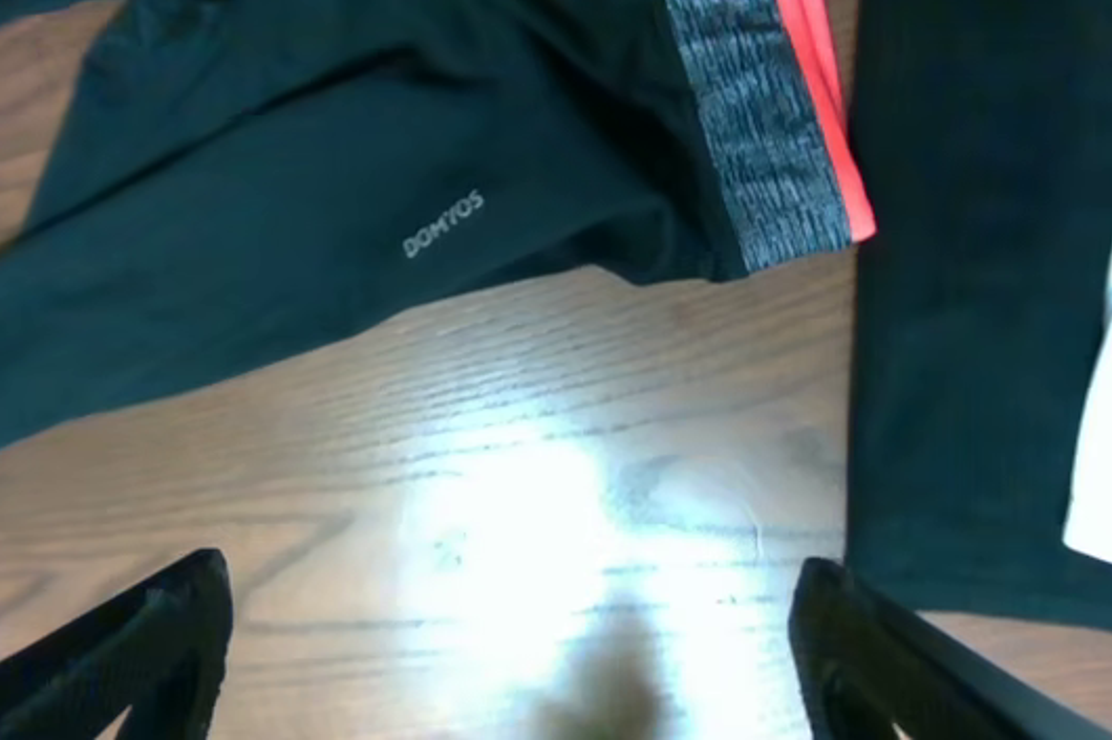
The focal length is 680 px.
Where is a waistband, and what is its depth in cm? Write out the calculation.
Position in the image: (752, 131)
Edge pixels: (703, 129), (840, 98)
Size in the image = sqrt((840 - 703)^2 + (129 - 98)^2) = 140 px
Physical size ≈ 5.1 cm
Depth = focal length * physical size / size in the image = 680 * 5.1 / 140 = 24.8 cm
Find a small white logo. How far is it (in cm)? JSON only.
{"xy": [441, 223], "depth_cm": 28.6}
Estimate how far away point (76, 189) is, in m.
0.320
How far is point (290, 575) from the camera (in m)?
0.357
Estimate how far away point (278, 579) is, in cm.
35.9
